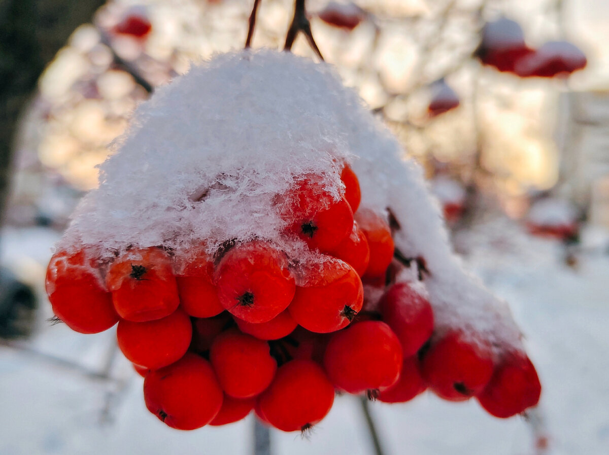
Operator: Before I go further, how long is the bright red fruit at pixel (79, 293), in centimeters? Answer in a sentence.
Robot: Taking its longest dimension, the bright red fruit at pixel (79, 293) measures about 1.0 cm.
Operator: Before I go further, how long is the cluster of red berries at pixel (280, 322), in centimeters? Answer in a sentence.
Robot: Taking its longest dimension, the cluster of red berries at pixel (280, 322) measures about 5.9 cm.
Operator: Estimate depth: the cluster of red berries at pixel (280, 322). Use centimeters. Answer in a sentence.
Robot: The camera is separated from the cluster of red berries at pixel (280, 322) by 5.8 cm.
